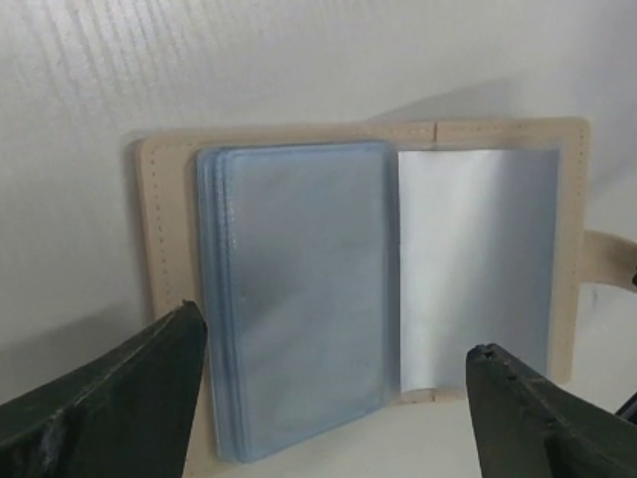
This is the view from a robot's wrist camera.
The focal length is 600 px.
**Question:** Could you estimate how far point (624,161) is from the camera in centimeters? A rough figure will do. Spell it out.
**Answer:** Thirty centimetres.

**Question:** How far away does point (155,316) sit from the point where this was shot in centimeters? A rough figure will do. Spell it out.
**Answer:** Seventeen centimetres.

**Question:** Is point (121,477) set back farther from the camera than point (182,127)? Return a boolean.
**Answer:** False

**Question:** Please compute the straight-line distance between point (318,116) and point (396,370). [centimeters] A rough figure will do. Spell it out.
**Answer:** Nine centimetres.

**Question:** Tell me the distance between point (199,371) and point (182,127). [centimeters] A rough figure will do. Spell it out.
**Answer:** Seven centimetres.

